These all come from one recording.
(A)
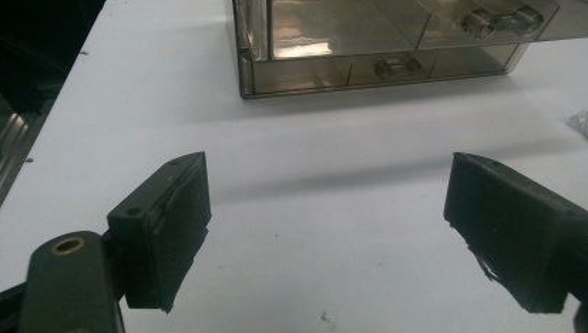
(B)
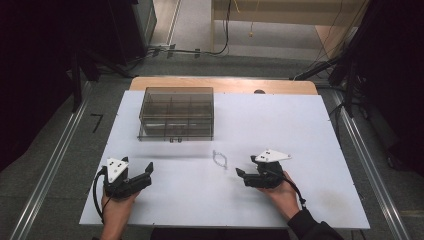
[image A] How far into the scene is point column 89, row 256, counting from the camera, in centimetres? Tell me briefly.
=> Maybe 5.9 cm.
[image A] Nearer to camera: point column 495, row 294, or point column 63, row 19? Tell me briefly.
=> It's point column 495, row 294.
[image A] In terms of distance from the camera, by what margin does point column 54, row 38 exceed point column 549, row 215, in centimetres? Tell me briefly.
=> By about 106.2 cm.
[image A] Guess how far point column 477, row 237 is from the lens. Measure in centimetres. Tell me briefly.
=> 8.7 cm or so.
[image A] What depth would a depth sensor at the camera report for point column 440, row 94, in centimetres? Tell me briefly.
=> Somewhere near 25.4 cm.
